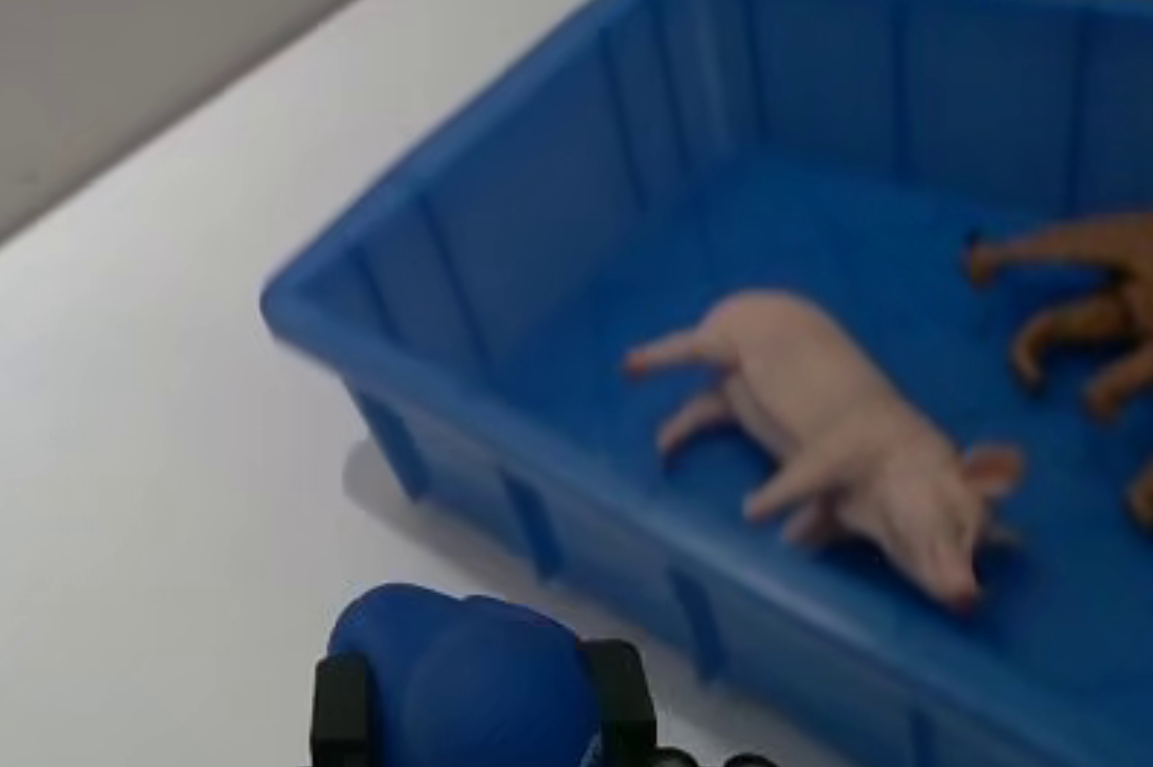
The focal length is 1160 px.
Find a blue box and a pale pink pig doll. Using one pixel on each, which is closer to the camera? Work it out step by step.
Blue box: at (804, 121), depth: about 33.4 cm
Pale pink pig doll: at (868, 468), depth: about 23.1 cm
Depths: 23.1 < 33.4
Closer: pale pink pig doll
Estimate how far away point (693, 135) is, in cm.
34.8
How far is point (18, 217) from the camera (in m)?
0.47
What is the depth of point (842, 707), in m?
0.20
